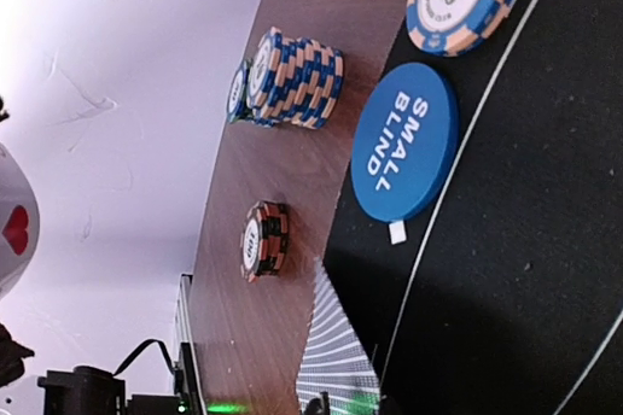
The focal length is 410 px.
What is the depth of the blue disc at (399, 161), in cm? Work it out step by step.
Actual size ≈ 4.7 cm
Opposite edges: (381, 219), (429, 66)
Size in the image = √((429 - 381)² + (219 - 66)²) = 160 px
Depth = focal length · actual size / size in the image = 410 · 4.7 / 160 = 12.0 cm
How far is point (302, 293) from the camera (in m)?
0.18
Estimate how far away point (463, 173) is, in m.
0.10
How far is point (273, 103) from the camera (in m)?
0.17
